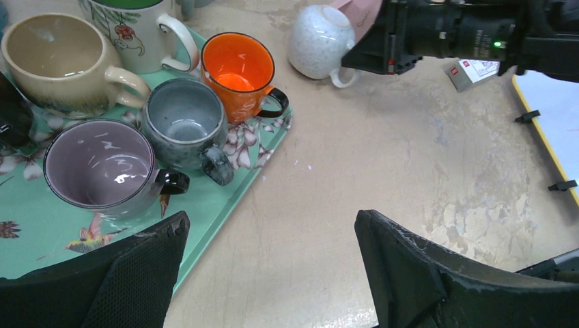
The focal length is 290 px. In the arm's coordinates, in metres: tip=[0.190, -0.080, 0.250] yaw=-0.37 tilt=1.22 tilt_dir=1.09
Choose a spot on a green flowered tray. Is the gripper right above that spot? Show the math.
Green flowered tray: at (43, 223)
Spot straight below the gripper: (230, 255)
Offset right in the picture ≈ -0.202 m
Offset up in the picture ≈ 0.025 m
Picture right, in the arm's axes = (cos(yaw), sin(yaw)) = (cos(-0.37), sin(-0.37)) = (0.932, -0.362)
Picture up, in the arm's axes = (-sin(yaw), cos(yaw)) = (0.362, 0.932)
Move = offset right × picture right + offset up × picture up = -0.202 × (0.932, -0.362) + 0.025 × (0.362, 0.932) = (-0.179, 0.096) m
Target = tip + move = (0.190, -0.080) + (-0.179, 0.096) = (0.011, 0.016) m
Length of the move = √((-0.179)² + 0.096²) = 0.203 m
Lined up (within 0.02 m)? 0.203 ≥ 0.02, so no
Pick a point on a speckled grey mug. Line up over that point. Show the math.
Speckled grey mug: at (184, 126)
Spot straight below the gripper: (230, 255)
Offset right in the picture ≈ -0.075 m
Offset up in the picture ≈ 0.157 m
Picture right, in the arm's axes = (cos(yaw), sin(yaw)) = (cos(-0.37), sin(-0.37)) = (0.932, -0.362)
Picture up, in the arm's axes = (-sin(yaw), cos(yaw)) = (0.362, 0.932)
Move = offset right × picture right + offset up × picture up = -0.075 × (0.932, -0.362) + 0.157 × (0.362, 0.932) = (-0.013, 0.173) m
Target = tip + move = (0.190, -0.080) + (-0.013, 0.173) = (0.177, 0.093) m
Length of the move = √((-0.013)² + 0.173²) = 0.173 m
Lined up before moving (within 0.02 m)? 0.173 ≥ 0.02, so no
